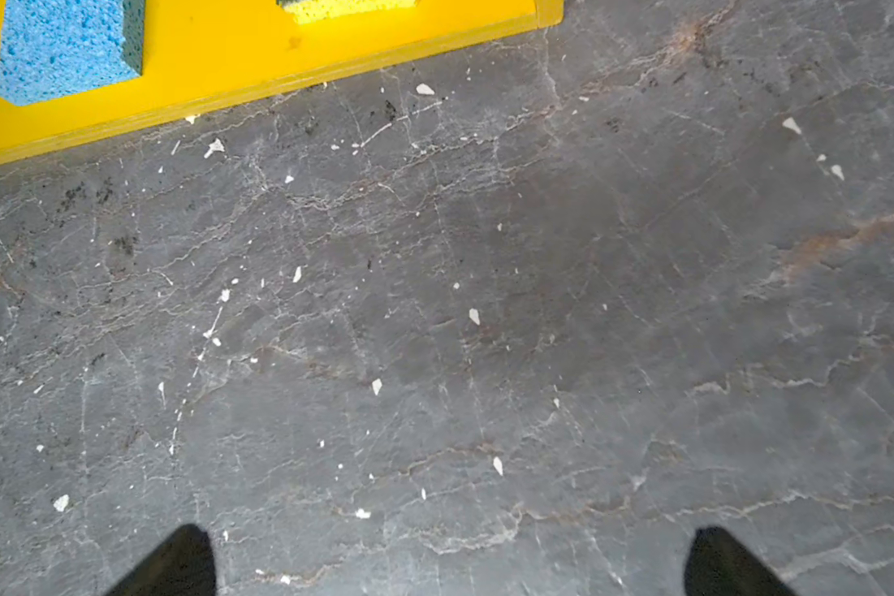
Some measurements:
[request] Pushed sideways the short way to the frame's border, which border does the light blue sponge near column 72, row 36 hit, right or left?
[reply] left
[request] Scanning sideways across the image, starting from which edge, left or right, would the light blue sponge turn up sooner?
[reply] left
